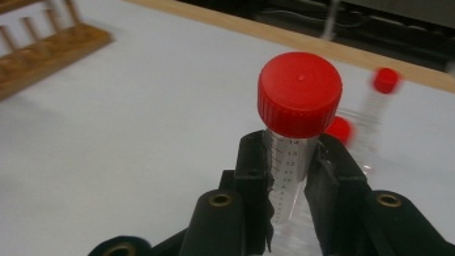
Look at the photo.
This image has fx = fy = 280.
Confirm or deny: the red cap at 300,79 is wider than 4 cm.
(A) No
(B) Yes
A
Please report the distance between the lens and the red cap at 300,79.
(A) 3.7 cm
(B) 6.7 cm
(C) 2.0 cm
B
